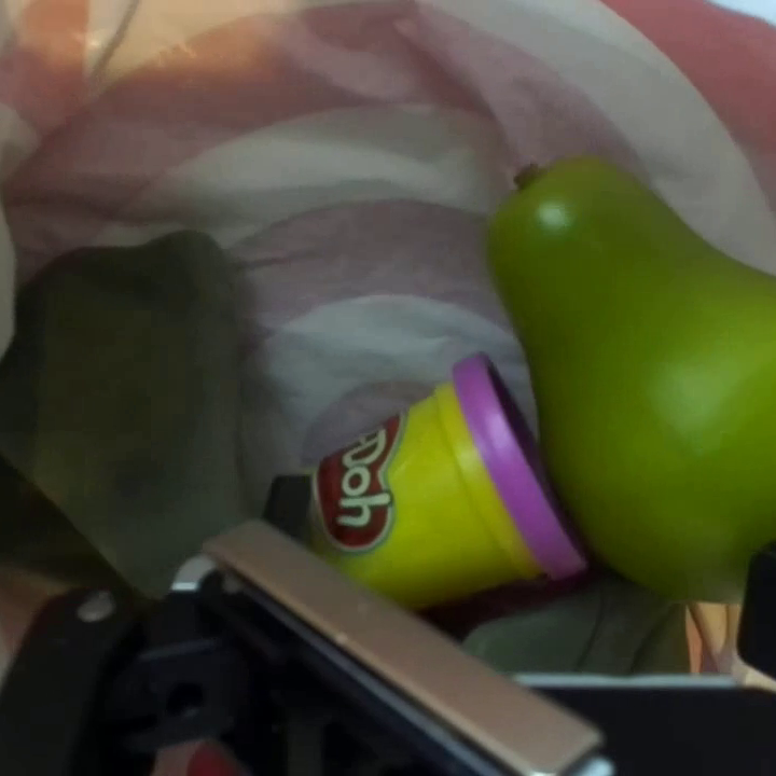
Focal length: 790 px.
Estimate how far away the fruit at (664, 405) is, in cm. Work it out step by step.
Actual size ~ 5.6 cm
Opposite edges: (583, 534), (751, 268)
Apparent size = sqrt((751 - 583)**2 + (534 - 268)**2) = 315 px
Distance from the camera = focal length * actual size / apparent size = 790 * 5.6 / 315 = 14.0 cm
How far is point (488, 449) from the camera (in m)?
0.144
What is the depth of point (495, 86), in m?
0.176
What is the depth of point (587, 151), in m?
0.180
